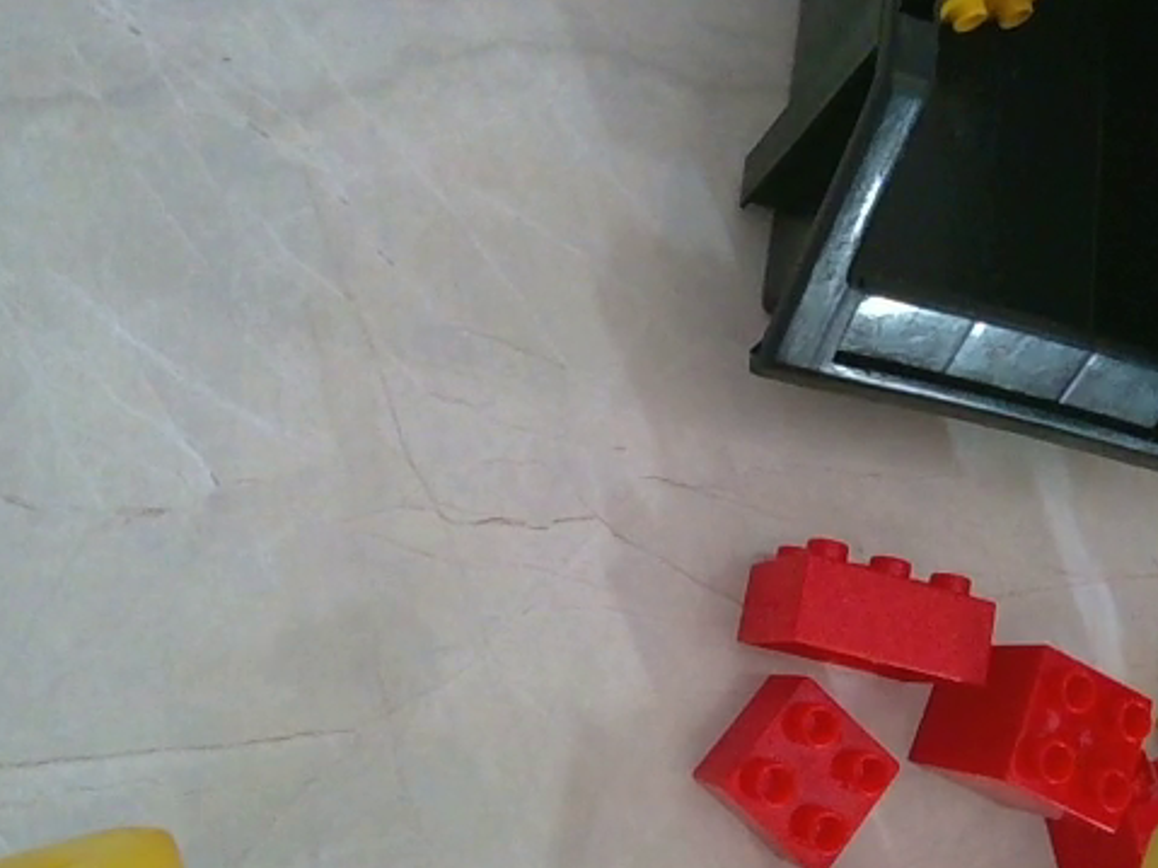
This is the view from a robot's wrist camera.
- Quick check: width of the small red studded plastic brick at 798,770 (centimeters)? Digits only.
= 3.5
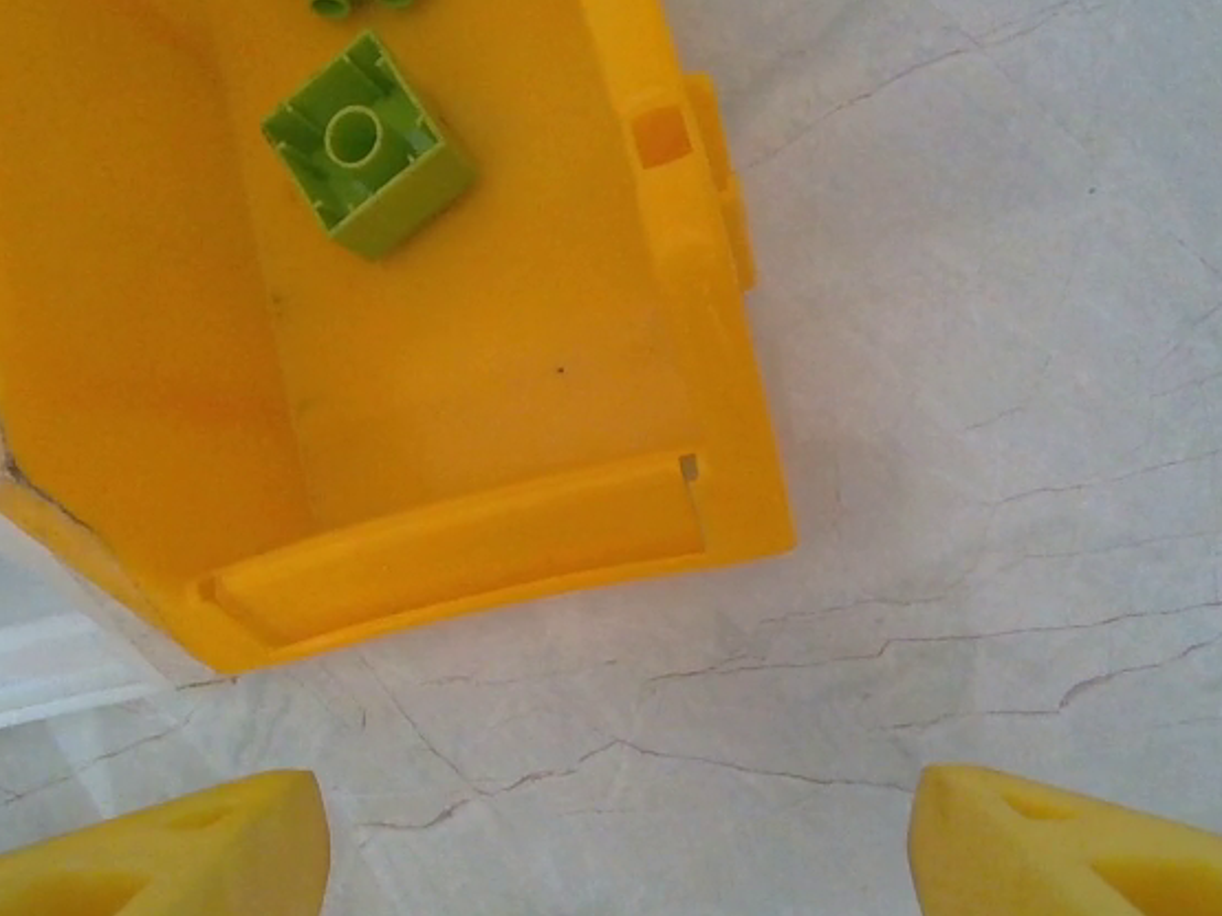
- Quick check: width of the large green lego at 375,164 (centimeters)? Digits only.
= 3.2
